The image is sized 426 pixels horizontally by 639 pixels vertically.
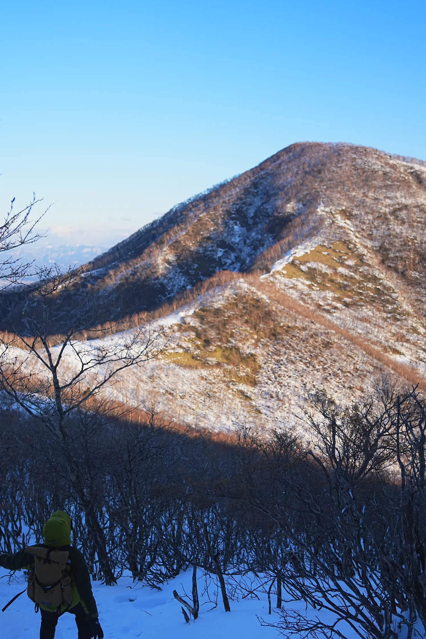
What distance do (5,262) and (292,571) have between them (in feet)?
19.4

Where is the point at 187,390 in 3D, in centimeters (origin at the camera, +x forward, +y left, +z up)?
(4440, 253, -704)

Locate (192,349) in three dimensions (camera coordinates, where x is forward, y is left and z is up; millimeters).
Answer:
(50967, 2314, -3460)

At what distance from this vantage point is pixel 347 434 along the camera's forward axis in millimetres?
26474

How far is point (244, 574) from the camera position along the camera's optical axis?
12.4 metres

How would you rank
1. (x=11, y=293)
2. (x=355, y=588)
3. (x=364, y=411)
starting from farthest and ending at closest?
(x=364, y=411)
(x=11, y=293)
(x=355, y=588)

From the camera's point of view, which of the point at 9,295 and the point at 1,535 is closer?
the point at 9,295

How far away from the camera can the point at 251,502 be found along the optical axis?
6368 mm

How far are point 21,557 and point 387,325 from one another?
63.5 m

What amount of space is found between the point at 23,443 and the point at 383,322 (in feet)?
193

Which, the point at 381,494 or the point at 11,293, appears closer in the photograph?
the point at 381,494

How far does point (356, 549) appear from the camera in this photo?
516cm

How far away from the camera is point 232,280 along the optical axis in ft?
212

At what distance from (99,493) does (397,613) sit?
12.1 metres

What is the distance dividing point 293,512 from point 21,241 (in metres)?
13.4

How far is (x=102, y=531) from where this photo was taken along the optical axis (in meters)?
12.3

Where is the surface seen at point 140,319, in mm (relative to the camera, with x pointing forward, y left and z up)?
(57763, 9285, 0)

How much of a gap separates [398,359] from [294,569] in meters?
53.3

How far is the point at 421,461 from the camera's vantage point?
4.51m

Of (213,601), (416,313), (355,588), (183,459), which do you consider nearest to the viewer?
(355,588)

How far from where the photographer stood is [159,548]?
50.3 feet

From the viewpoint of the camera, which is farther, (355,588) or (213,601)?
(213,601)

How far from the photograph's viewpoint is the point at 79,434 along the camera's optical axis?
15.3 meters
